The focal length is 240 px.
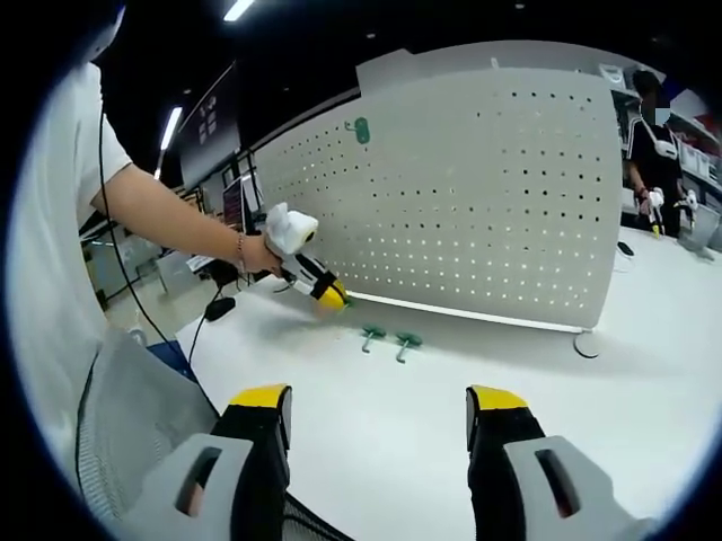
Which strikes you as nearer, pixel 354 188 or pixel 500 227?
pixel 500 227

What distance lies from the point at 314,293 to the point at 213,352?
259 millimetres

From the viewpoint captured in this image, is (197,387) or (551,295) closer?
(551,295)

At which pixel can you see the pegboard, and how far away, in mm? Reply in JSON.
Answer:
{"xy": [486, 191], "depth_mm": 274}

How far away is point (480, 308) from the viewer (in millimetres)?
356

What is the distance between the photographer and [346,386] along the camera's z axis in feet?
0.954

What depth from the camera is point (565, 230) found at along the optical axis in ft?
0.760

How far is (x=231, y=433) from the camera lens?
0.194 ft

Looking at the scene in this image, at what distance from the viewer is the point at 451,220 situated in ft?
1.056

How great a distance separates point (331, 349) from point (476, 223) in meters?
0.289

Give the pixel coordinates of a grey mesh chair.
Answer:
(124, 406)

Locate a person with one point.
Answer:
[649, 135]

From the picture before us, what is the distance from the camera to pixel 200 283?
331.6 cm

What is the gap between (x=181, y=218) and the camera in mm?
267

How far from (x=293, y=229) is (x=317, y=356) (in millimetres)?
201

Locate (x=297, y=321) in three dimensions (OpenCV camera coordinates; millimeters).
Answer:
(-156, 89, 456)

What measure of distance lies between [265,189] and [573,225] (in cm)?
62.9

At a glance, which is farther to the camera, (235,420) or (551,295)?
(551,295)

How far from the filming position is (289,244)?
13.85 inches

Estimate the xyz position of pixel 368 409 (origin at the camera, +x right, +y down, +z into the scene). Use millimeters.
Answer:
(-8, 156, 252)
